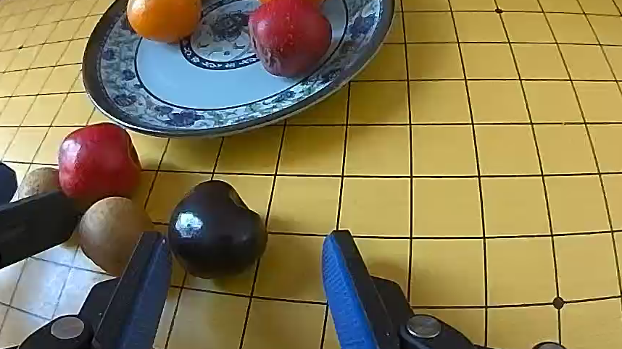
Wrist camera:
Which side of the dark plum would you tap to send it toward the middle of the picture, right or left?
Left.
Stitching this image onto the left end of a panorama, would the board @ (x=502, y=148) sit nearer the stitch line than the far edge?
Yes.
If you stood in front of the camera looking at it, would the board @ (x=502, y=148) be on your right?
No.
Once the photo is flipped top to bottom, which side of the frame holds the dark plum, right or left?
Left.
